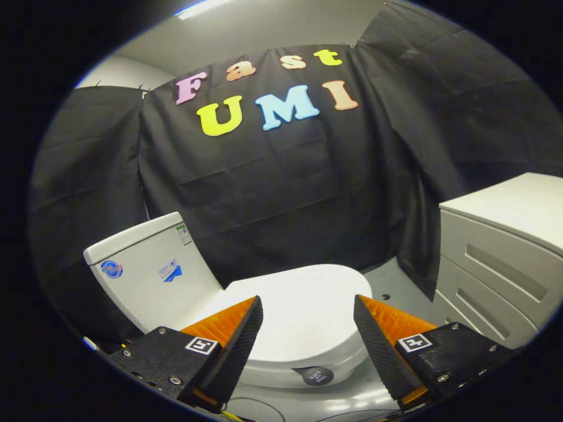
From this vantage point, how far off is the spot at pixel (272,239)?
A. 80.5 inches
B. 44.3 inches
B
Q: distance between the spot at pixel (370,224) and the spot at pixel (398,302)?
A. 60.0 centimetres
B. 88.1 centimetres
A
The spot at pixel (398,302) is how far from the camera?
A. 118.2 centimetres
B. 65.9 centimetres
B
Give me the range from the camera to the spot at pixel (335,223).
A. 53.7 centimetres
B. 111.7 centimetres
B
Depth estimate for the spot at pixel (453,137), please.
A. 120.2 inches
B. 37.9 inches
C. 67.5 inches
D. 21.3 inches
D
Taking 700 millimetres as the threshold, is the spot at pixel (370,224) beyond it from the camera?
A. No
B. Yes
B
